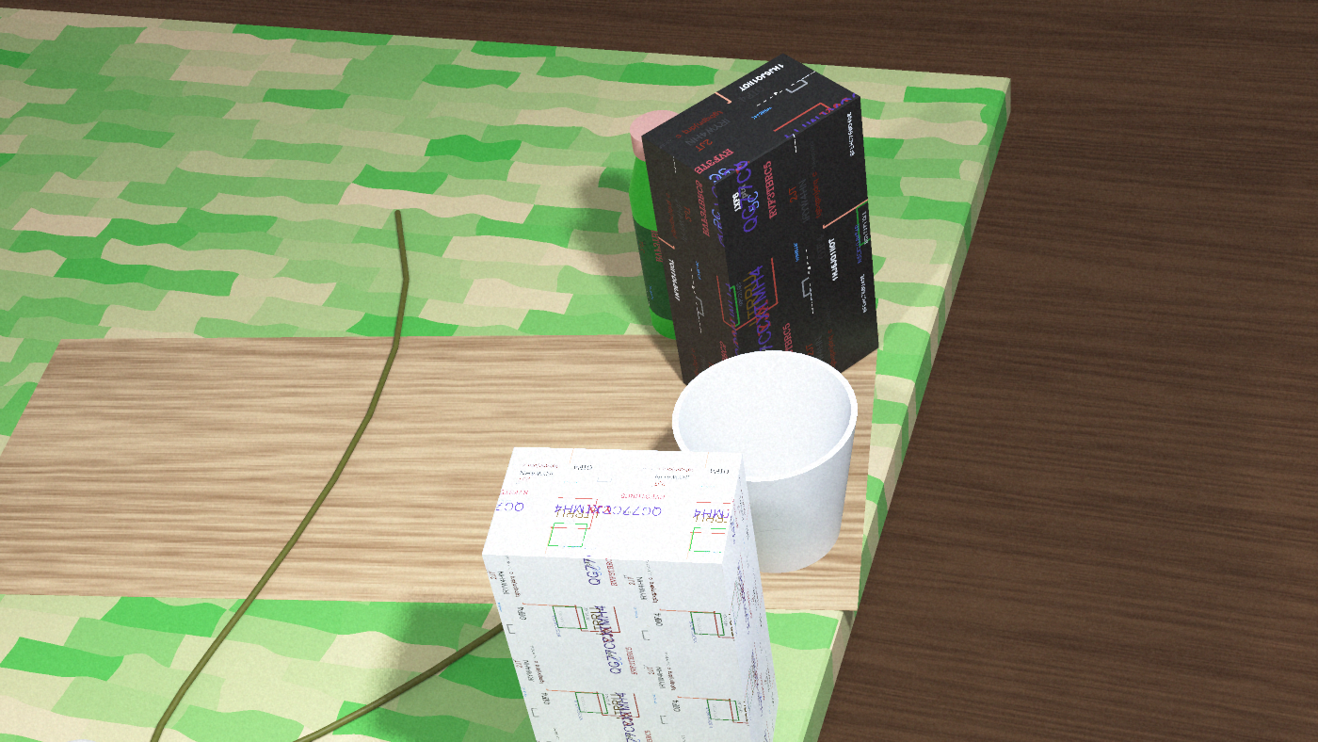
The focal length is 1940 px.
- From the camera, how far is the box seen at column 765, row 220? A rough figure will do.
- 974 mm
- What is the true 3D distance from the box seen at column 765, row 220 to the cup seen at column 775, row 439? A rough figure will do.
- 116 mm
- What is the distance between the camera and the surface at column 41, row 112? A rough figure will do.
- 1385 mm
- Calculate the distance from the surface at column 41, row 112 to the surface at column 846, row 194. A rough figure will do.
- 665 mm
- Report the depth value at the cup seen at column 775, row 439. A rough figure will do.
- 1007 mm
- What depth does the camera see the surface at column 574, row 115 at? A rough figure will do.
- 1296 mm
